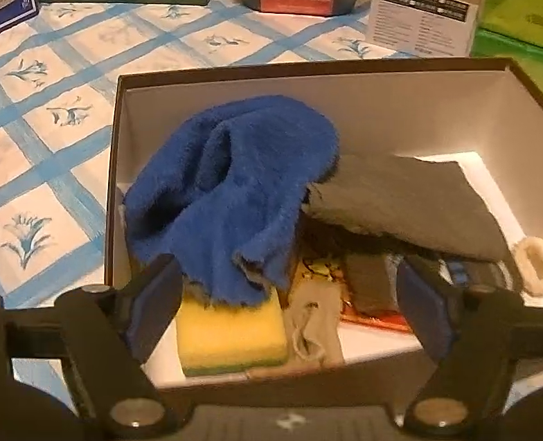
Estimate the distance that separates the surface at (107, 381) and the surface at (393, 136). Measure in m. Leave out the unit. 0.425
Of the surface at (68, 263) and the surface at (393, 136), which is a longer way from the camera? surface at (393, 136)
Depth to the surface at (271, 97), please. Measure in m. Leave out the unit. 0.397
